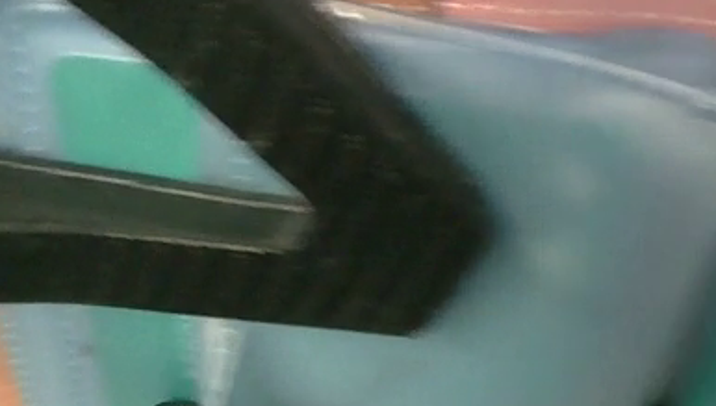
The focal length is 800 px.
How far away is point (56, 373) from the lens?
0.098 metres

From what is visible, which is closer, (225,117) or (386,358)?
(225,117)

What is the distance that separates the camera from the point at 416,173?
65mm

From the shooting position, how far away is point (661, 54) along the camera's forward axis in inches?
2.45

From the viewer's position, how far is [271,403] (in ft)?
0.291

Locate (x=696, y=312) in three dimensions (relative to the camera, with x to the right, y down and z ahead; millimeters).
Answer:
(32, 10, 74)

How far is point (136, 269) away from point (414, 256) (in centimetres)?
2.4

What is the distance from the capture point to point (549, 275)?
2.87 inches

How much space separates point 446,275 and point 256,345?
25mm

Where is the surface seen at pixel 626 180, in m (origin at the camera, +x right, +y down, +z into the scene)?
(0.023, -0.002, 0.066)

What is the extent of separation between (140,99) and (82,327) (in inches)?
1.31

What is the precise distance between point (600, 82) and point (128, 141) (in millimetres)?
42

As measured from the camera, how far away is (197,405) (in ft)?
0.305

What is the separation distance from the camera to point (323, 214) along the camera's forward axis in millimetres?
67

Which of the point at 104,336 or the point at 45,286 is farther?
the point at 104,336

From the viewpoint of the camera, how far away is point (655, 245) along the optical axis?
0.226 ft

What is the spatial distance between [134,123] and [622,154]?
0.043 m

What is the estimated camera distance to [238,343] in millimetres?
86

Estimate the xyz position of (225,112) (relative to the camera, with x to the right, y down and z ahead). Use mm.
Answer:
(-10, -7, 62)
